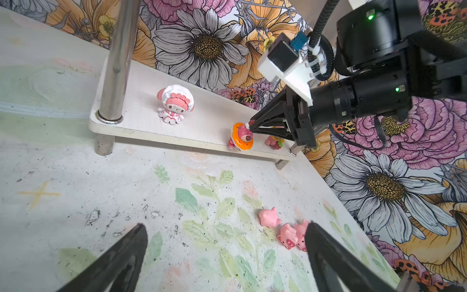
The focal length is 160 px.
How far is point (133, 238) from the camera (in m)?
0.08
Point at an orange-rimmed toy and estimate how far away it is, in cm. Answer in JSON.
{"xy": [240, 140], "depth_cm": 31.1}
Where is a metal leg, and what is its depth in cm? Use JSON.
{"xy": [104, 140], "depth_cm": 23.7}
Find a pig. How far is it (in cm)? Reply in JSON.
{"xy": [270, 220], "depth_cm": 31.9}
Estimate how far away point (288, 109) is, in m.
0.24
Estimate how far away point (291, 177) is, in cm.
53.5
